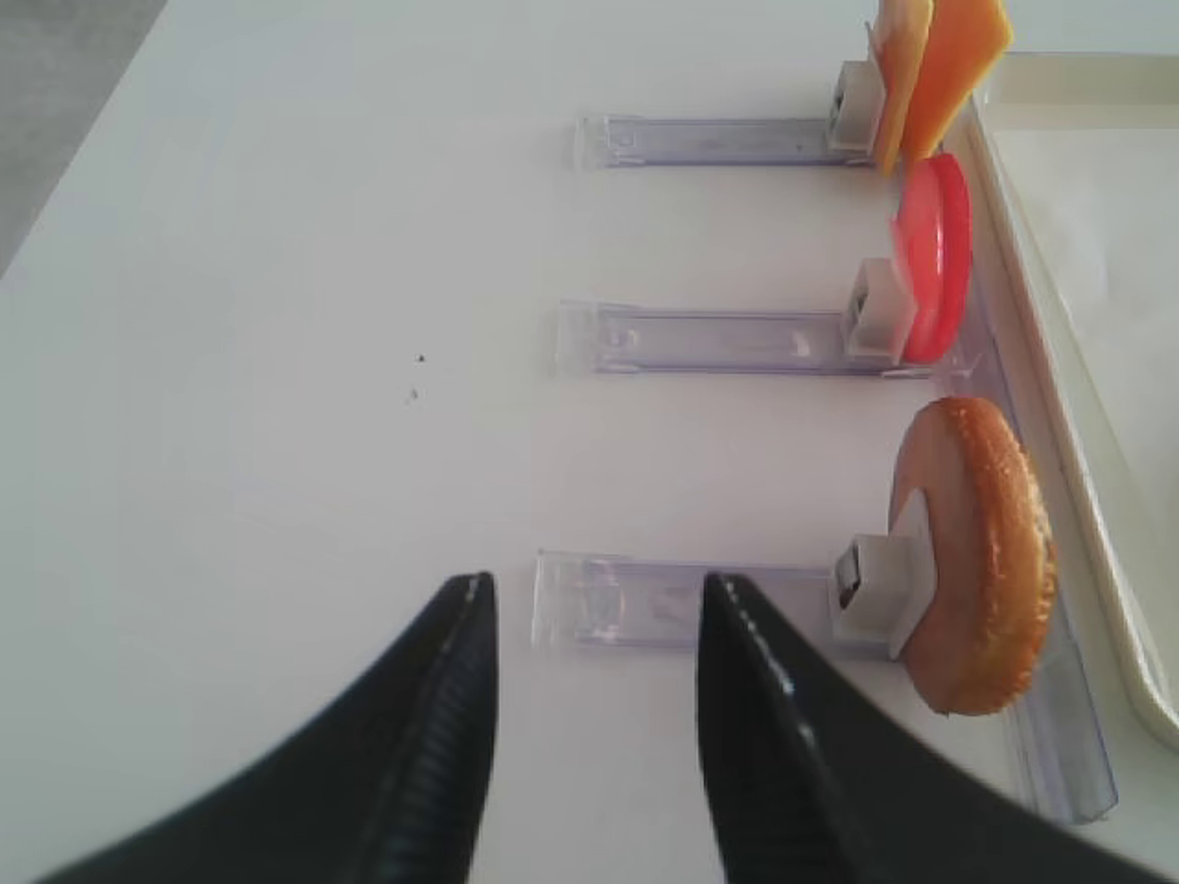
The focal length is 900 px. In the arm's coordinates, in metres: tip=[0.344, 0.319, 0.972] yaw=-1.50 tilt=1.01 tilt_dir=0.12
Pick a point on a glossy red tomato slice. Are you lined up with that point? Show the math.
Glossy red tomato slice: pixel (936, 256)
Where the gripper would land, going straight down: (639, 873)
Error right in the picture ~ 0.120 m
Error up in the picture ~ 0.194 m
Picture right, in the arm's axes = (cos(yaw), sin(yaw)) = (cos(-1.50), sin(-1.50)) = (0.071, -0.997)
Picture up, in the arm's axes = (-sin(yaw), cos(yaw)) = (0.997, 0.071)
Move = error right * picture right + error up * picture up = 0.120 * (0.071, -0.997) + 0.194 * (0.997, 0.071) = (0.202, -0.106) m
Target = tip + move = (0.344, 0.319) + (0.202, -0.106) = (0.546, 0.213) m
Distance to move = sqrt(0.202**2 + (-0.106)**2) = 0.228 m
Lined up (within 0.02 m)? 0.228 >= 0.02, so no
